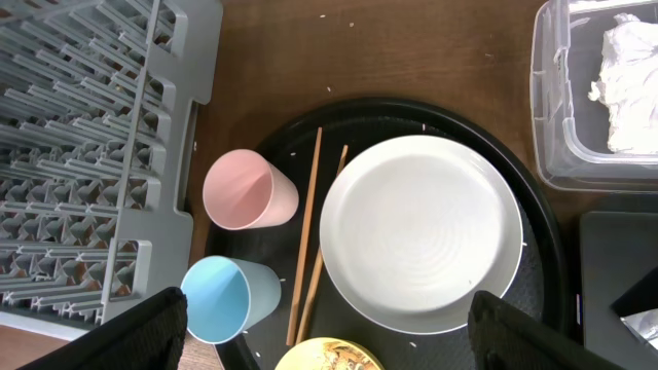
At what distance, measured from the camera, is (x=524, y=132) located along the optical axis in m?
0.32

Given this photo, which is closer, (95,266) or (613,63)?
(613,63)

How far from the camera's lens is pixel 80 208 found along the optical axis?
0.46 meters

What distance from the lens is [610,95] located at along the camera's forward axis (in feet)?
0.92

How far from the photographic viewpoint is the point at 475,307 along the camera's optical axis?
91 millimetres

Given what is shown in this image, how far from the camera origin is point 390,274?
33.4 centimetres

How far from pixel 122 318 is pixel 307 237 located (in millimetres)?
300

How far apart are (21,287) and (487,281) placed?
58.2 centimetres

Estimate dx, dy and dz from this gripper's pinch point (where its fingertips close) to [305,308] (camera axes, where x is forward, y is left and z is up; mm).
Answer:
(258, 21, -97)

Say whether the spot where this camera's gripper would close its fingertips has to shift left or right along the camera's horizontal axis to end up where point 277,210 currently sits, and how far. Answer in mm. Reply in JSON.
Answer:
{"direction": "left", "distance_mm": 48}

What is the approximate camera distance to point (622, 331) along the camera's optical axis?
265 mm

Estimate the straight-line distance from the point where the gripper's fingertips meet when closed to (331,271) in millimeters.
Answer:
248

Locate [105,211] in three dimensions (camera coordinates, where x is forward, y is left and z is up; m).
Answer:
(0.383, 0.255, -0.031)

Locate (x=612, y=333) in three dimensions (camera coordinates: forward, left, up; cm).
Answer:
(26.7, -23.1, -12.0)

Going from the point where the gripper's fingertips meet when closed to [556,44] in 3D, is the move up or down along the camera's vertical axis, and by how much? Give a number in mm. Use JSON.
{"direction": "up", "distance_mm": 133}

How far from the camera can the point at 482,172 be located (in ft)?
1.02

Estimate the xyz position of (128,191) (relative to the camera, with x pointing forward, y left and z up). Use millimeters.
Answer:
(387, 231, -8)

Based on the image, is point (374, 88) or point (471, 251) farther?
point (374, 88)

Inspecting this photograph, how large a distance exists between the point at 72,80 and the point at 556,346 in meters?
0.66

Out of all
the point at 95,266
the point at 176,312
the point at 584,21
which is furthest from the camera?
the point at 95,266

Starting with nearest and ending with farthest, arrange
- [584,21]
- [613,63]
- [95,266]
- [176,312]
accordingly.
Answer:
[176,312] < [613,63] < [584,21] < [95,266]

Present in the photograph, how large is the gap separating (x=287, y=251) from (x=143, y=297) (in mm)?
166

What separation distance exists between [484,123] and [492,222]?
100mm

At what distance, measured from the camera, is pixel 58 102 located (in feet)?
1.59

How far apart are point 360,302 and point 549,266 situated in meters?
0.17

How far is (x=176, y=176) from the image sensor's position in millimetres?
407
